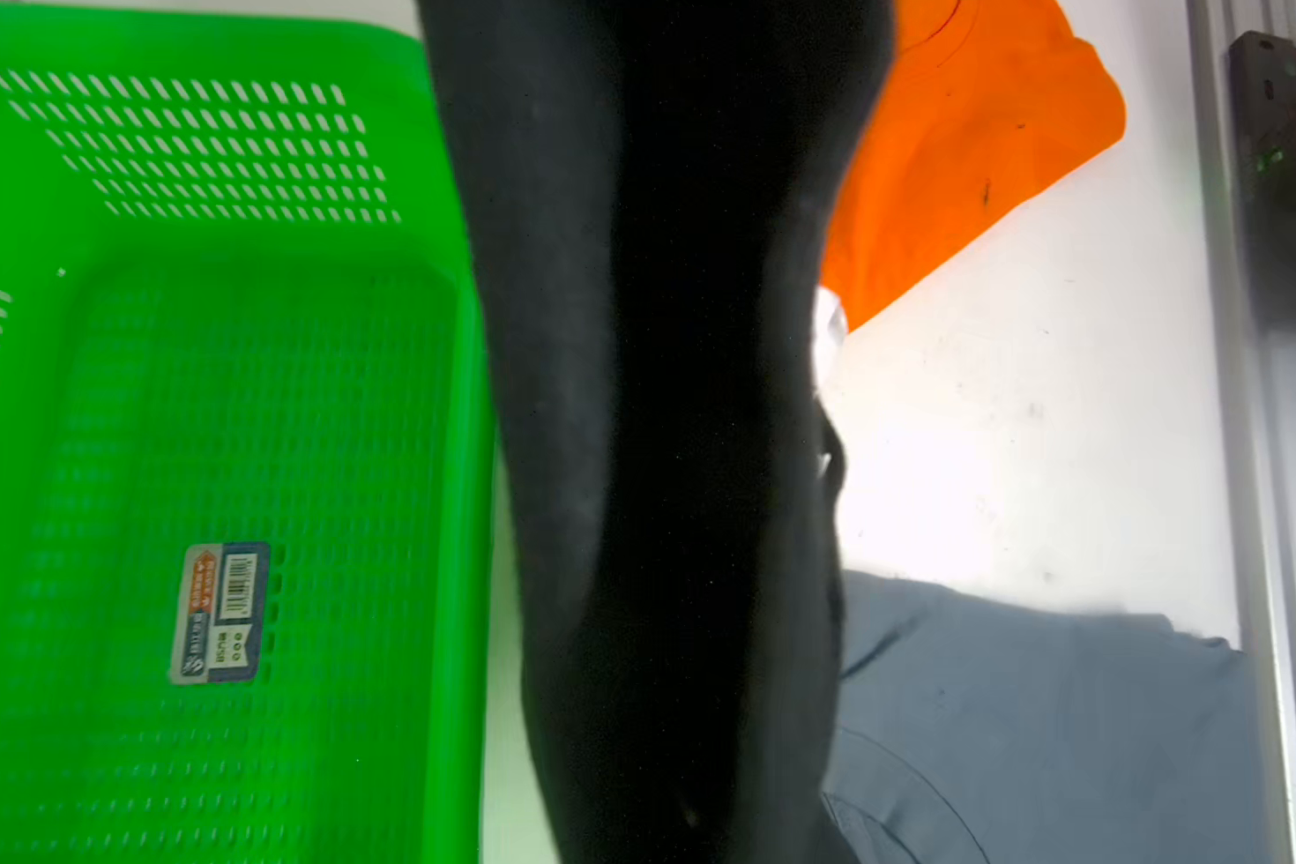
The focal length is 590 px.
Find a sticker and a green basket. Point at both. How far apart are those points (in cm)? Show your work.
Sticker: pixel (224, 578), depth: about 26.7 cm
Green basket: pixel (160, 351), depth: about 29.0 cm
Gap in the image plane: about 11.1 cm
Depth gap = 29.0 - 26.7 = 2.3 cm
Total distance = sqrt(gap in the image plane^2 + depth gap^2) = sqrt(11.1^2 + 2.3^2) = 11.3 cm
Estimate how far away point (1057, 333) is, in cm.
34.0
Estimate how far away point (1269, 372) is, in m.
0.346
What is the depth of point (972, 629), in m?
0.279
